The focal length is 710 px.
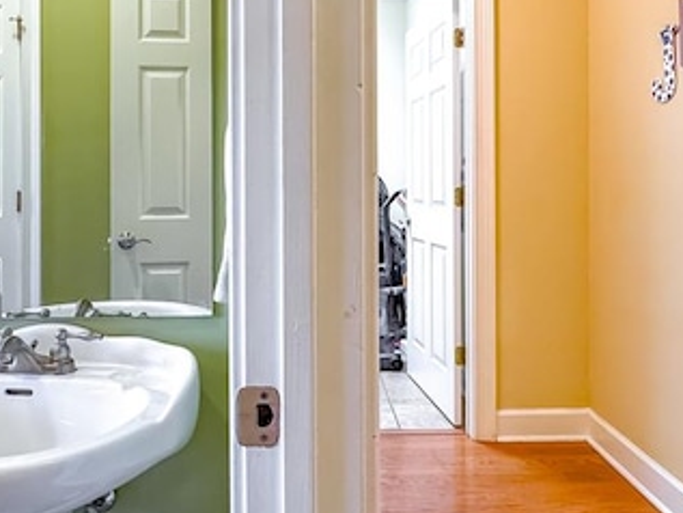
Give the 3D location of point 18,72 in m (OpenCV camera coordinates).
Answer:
(-0.61, -0.35, 1.33)

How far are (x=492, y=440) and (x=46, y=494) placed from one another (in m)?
2.40

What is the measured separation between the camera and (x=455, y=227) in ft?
10.2

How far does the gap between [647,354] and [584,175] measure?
81 centimetres

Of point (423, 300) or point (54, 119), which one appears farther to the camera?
point (423, 300)

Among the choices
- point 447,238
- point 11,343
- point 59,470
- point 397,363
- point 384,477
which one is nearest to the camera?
point 59,470

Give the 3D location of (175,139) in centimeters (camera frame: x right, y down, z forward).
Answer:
(-31, -22, 133)

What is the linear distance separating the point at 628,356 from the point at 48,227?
212 cm

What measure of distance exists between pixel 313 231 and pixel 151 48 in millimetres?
848

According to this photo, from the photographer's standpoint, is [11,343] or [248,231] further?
[11,343]

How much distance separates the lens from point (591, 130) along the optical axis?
289cm

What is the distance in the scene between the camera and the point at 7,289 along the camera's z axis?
4.44 ft

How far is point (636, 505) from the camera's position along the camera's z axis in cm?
246

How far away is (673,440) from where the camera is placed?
2339mm

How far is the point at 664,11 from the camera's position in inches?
89.5

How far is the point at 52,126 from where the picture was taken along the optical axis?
134 cm

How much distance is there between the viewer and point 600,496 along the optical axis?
2.53 meters

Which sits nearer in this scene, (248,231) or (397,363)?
(248,231)

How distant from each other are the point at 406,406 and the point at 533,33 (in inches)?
73.8

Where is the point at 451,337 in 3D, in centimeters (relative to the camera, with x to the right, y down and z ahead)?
(50, 36, 323)

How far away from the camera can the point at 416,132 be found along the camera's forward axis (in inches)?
152

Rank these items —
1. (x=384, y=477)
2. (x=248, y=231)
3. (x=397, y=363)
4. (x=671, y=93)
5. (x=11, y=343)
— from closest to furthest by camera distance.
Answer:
(x=248, y=231) < (x=11, y=343) < (x=671, y=93) < (x=384, y=477) < (x=397, y=363)

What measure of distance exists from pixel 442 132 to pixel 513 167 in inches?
18.3
